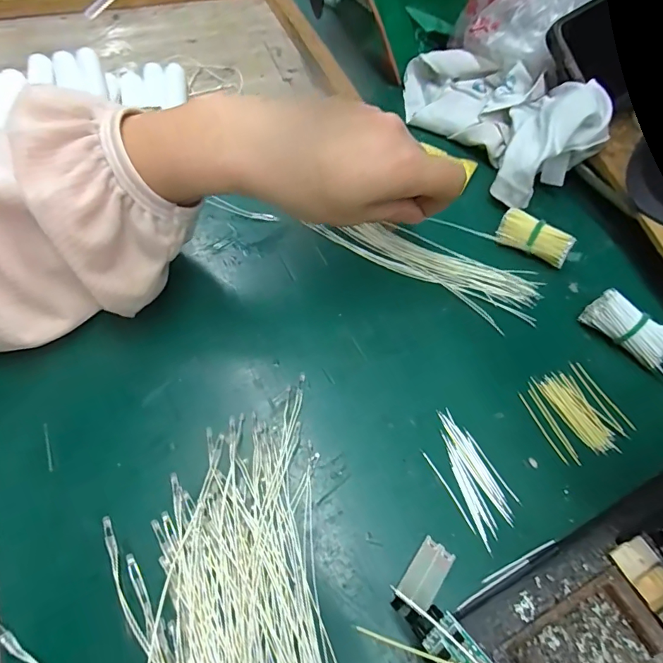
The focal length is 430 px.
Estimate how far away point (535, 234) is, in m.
0.30
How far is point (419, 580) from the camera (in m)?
0.20
